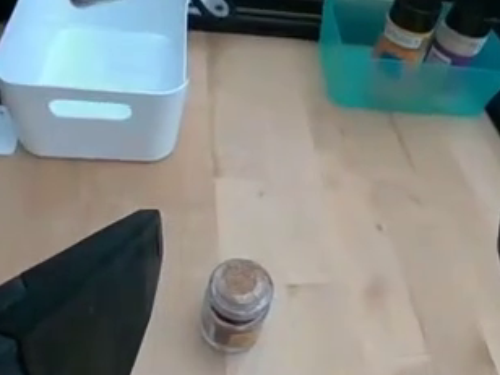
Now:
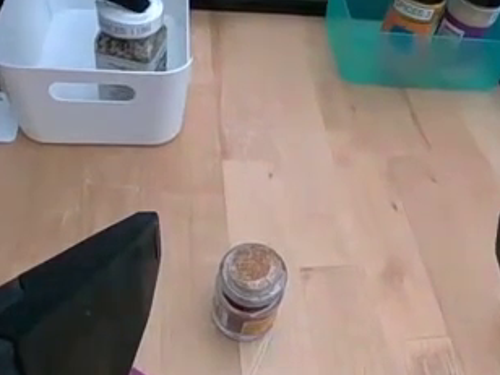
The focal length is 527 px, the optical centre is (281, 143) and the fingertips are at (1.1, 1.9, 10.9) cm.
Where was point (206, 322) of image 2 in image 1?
[194, 334]
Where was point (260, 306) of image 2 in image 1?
[247, 319]
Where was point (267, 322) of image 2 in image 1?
[252, 335]
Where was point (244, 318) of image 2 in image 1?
[231, 331]
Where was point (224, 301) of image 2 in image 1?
[212, 314]
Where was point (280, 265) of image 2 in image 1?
[266, 280]
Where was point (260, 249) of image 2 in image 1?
[248, 264]
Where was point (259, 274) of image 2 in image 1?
[247, 289]
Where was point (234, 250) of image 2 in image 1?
[223, 265]
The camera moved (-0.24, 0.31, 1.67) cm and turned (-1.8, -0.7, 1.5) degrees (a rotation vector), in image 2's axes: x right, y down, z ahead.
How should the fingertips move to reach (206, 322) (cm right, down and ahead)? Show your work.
In image 1: (194, 334)
Lens distortion: small
Without the rotation = (194, 334) rotated by (1.8, 0.7, -1.5) degrees = (206, 317)
Parallax in y = 317 - 322 = -5 px, too small to triangulate
Depth ≈ 32.9 cm
Right of the camera = (x - centre x) · depth / focal length = (206 - 281) · 32.9 / 527 = -4.7 cm
Down from the camera = (y - centre y) · depth / focal length = (322 - 143) · 32.9 / 527 = 11.2 cm
Offset = (right, down, depth) - fingertips = (-4.7, 11.2, 32.9) - (1.1, 1.9, 10.9) = (-5.8, 9.3, 22.0) cm
If I closed now, would that point be between the fingertips? no
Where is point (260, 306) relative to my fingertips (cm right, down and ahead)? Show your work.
In image 1: (247, 319)
Lens distortion: small
Without the rotation = (247, 319) rotated by (1.8, 0.7, -1.5) degrees = (258, 301)
Parallax in y = 301 - 306 = -5 px, too small to triangulate
Depth ≈ 29.4 cm
Right of the camera = (x - centre x) · depth / focal length = (260 - 281) · 29.4 / 527 = -1.2 cm
Down from the camera = (y - centre y) · depth / focal length = (306 - 143) · 29.4 / 527 = 9.1 cm
Offset = (right, down, depth) - fingertips = (-1.2, 9.1, 29.4) - (1.1, 1.9, 10.9) = (-2.3, 7.2, 18.5) cm
If I closed now, would that point be between the fingertips? no
